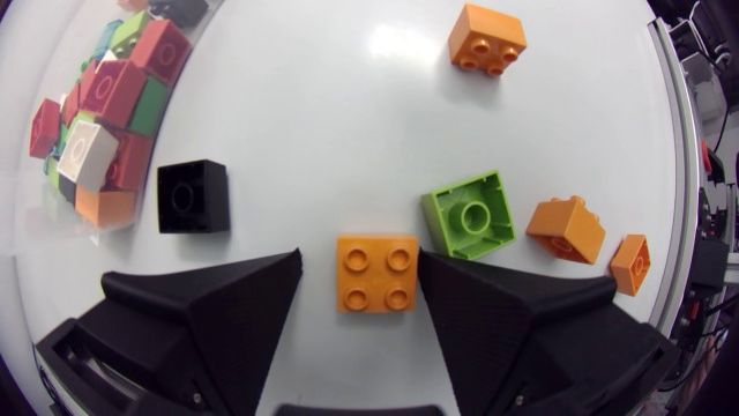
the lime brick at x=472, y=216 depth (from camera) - 105 millimetres
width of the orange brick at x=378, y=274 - 31 millimetres
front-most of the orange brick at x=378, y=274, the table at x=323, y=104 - The orange brick
